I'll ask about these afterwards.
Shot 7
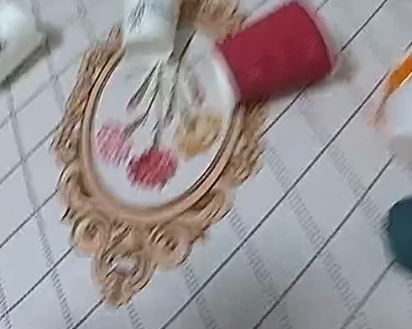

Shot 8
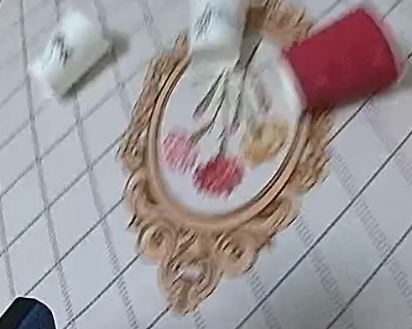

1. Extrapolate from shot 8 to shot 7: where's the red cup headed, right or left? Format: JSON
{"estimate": "left"}
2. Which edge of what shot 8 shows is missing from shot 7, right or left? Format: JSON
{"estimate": "left"}
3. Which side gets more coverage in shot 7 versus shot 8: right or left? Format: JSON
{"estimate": "right"}
